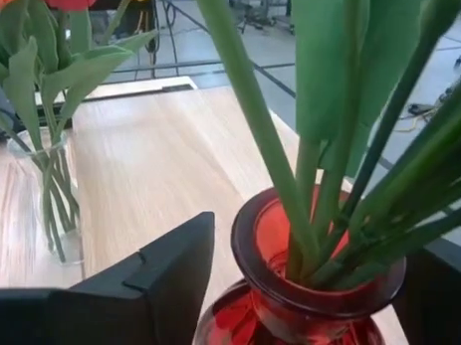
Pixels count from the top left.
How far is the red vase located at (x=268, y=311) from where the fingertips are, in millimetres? 36 millimetres.
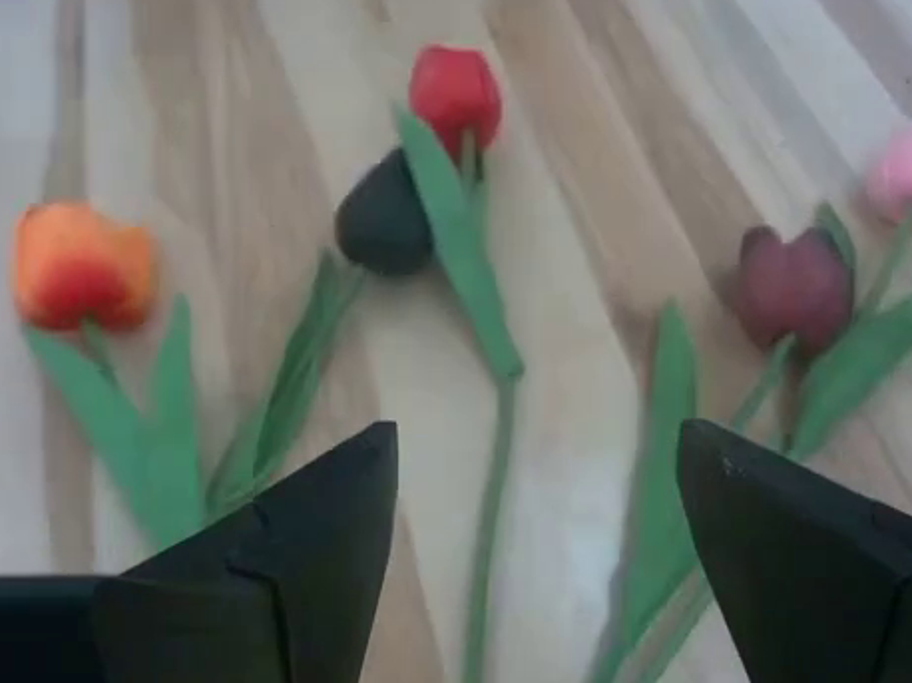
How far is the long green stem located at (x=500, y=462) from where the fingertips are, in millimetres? 101 millimetres.
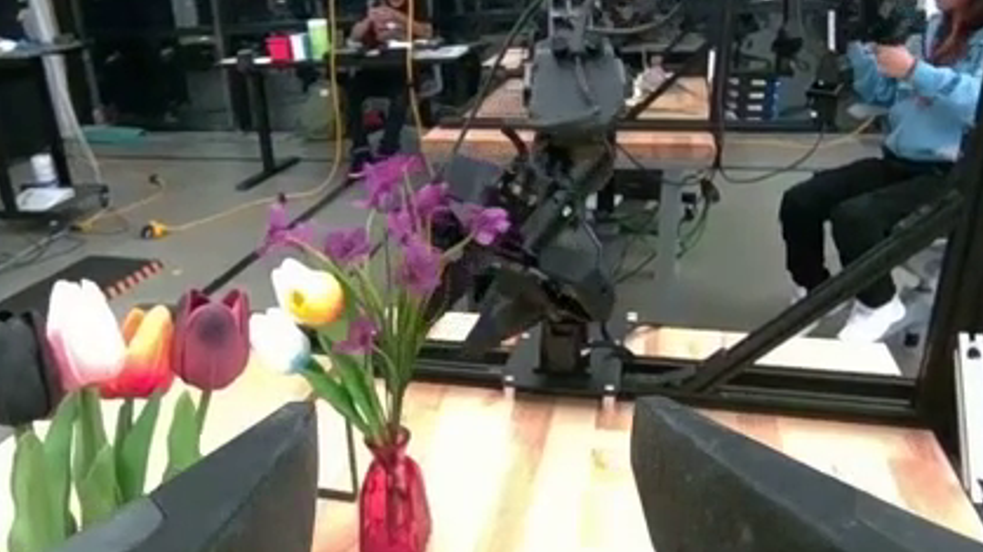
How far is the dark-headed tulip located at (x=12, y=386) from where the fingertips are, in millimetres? 247 millimetres.
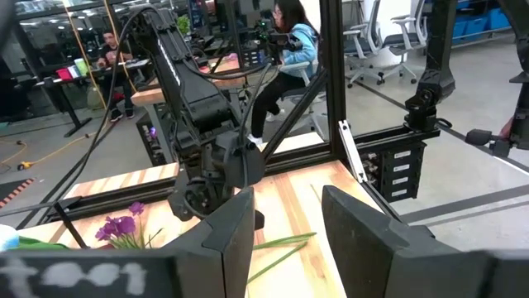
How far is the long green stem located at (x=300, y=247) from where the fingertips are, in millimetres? 397 millimetres.
